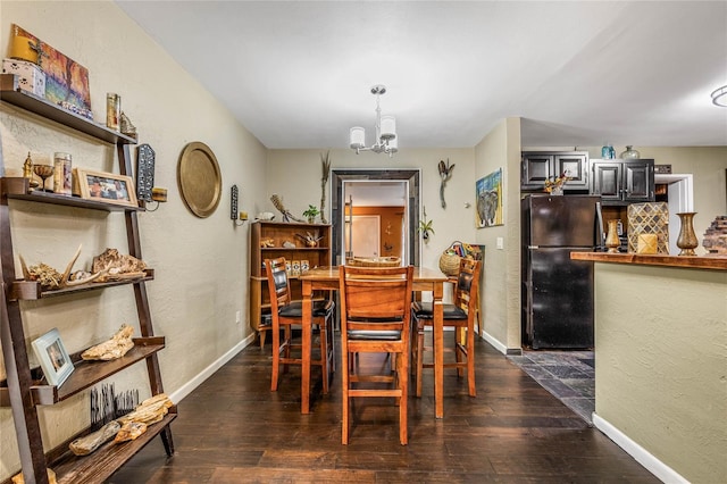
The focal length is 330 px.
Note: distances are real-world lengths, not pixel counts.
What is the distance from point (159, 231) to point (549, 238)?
3.51 meters

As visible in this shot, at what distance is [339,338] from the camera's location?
402 centimetres

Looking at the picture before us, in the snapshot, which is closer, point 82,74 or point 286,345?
point 82,74

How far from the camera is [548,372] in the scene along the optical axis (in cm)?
293

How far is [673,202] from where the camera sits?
4543 millimetres

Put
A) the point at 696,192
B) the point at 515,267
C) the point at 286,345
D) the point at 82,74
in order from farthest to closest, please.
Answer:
the point at 696,192, the point at 515,267, the point at 286,345, the point at 82,74

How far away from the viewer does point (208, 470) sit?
1.65 metres

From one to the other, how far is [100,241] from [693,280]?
9.12 ft

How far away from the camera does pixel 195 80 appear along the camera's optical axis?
262cm

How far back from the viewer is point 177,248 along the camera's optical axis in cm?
235

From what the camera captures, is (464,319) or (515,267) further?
(515,267)

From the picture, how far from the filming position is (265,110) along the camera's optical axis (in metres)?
3.23

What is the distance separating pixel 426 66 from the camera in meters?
2.39

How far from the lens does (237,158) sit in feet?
11.6

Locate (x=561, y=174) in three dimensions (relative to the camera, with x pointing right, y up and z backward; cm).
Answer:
(230, 79, -388)

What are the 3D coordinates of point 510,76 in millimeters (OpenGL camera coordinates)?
(1120, 1259, -2539)

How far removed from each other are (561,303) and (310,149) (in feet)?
11.7

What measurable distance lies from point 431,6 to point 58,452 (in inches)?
108

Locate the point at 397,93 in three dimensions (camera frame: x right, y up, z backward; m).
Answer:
(0.28, 1.26, -2.83)

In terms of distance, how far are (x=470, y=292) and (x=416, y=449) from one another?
1.11m

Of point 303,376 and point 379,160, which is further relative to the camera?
point 379,160

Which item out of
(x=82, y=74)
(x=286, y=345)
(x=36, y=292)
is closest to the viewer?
(x=36, y=292)

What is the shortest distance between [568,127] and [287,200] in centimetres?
350
